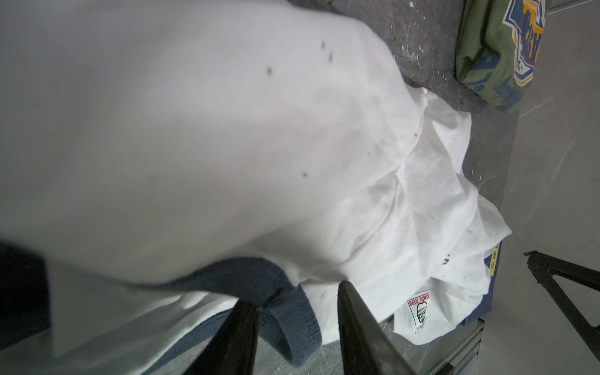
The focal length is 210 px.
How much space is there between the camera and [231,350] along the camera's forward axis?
61 millimetres

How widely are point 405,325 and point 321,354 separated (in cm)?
11.5

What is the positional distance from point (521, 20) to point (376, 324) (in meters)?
0.367

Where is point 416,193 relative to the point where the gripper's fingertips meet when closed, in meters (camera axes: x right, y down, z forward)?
(0.088, -0.043, 0.061)

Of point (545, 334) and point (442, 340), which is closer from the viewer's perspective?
point (442, 340)

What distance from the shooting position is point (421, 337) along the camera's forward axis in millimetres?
255

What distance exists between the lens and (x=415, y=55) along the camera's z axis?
20.8 centimetres

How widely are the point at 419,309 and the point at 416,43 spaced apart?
266 mm

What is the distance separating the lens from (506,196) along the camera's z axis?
20.15 inches

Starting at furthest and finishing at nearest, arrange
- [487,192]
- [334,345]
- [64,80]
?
[487,192]
[334,345]
[64,80]

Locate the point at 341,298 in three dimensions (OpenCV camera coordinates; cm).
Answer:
(1.8, 4.6, 8.9)

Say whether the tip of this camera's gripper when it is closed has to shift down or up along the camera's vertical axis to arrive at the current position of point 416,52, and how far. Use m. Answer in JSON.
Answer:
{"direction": "up", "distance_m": 0.172}

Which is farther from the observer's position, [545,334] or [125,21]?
[545,334]

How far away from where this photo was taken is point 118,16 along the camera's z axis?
81 mm

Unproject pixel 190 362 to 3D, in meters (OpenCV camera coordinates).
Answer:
(-0.061, 0.094, 0.117)

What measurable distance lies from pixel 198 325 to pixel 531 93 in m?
0.751

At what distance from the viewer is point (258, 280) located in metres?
0.107

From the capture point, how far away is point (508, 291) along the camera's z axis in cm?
50.6

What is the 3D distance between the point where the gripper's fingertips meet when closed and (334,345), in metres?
0.133

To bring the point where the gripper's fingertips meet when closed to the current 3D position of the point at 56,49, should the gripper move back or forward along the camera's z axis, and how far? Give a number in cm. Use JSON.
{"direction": "back", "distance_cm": 2.1}

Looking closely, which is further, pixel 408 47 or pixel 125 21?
pixel 408 47

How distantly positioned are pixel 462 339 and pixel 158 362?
1.918ft

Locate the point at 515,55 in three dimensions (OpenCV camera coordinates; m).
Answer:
(0.258, -0.142, 0.248)

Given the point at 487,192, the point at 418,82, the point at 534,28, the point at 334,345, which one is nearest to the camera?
the point at 334,345

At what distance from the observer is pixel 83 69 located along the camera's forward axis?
78 mm

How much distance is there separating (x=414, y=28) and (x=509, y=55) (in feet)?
0.460

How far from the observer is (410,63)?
20.5cm
